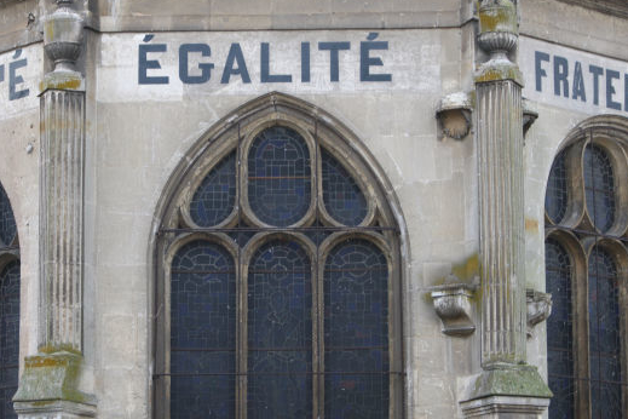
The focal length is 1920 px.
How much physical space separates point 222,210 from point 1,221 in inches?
148

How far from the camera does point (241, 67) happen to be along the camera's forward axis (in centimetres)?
2722

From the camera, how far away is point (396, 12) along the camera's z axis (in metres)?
27.3

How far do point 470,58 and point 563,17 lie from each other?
2254 mm

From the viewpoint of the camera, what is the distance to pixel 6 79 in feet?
92.9

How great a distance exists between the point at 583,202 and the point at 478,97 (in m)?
3.16

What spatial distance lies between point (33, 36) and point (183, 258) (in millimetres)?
4015

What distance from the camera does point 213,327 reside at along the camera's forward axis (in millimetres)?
26960

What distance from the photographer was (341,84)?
2718 cm

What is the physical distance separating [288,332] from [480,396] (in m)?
3.08

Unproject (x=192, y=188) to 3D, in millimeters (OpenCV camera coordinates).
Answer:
(-1718, -301, 27187)

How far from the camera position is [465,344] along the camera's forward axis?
86.0 ft

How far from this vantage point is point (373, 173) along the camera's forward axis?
27.1 metres

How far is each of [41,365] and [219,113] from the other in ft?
14.4

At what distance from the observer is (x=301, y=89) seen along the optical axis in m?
27.2

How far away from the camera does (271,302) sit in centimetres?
2706

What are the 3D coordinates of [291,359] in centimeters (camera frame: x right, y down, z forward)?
(-32, 210, 2688)

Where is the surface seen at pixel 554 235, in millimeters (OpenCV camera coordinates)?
(3584, 388, 28572)
